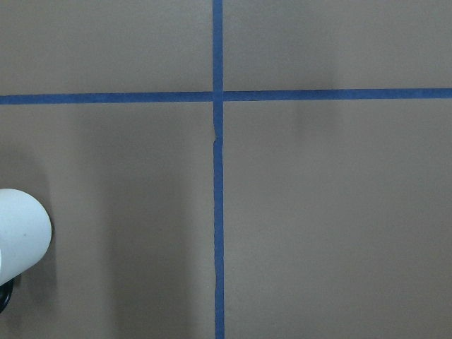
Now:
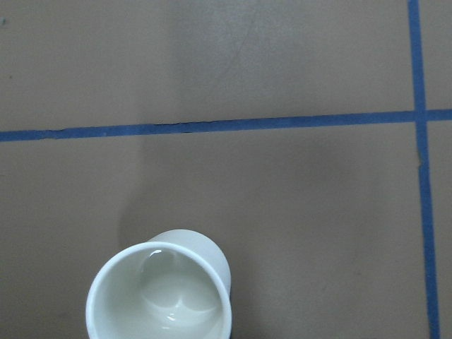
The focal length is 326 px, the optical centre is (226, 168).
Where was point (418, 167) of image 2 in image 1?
[214, 141]
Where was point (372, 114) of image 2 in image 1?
[176, 93]
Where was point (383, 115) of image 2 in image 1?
[186, 94]
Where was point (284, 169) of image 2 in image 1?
[101, 139]
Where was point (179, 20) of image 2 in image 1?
out of view
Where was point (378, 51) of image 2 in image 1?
[184, 35]
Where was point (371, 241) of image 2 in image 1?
[172, 203]
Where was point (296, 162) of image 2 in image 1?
[110, 133]
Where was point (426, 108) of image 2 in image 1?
[223, 89]
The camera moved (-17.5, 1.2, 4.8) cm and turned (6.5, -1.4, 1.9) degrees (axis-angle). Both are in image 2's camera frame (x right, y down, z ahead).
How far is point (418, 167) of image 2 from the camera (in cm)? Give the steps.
In image 1: (214, 141)
Lens distortion: small
With the camera's turn undone = (214, 141) rotated by (-6.5, 1.4, -1.9) degrees = (222, 178)
Disparity in x = 222 − 418 = -196 px
Pixels from centre = 222 − 226 = -4 px
Depth = (focal length × move right − pixels from centre × move ahead) / disparity = (326 × (-17.5) − (-4) × 4.8) / (-196) = (-5705 − (-19.2)) / (-196) = -5685.8 / (-196) = 29.0 cm
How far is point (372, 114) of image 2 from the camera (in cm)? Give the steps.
In image 1: (176, 93)
Lens distortion: small
With the camera's turn undone = (176, 93) rotated by (-6.5, 1.4, -1.9) degrees = (183, 133)
Disparity in x = 183 − 372 = -189 px
Pixels from centre = 183 − 226 = -43 px
Depth = (focal length × move right − pixels from centre × move ahead) / disparity = (326 × (-17.5) − (-43) × 4.8) / (-189) = (-5705 − (-206.4)) / (-189) = -5498.6 / (-189) = 29.1 cm
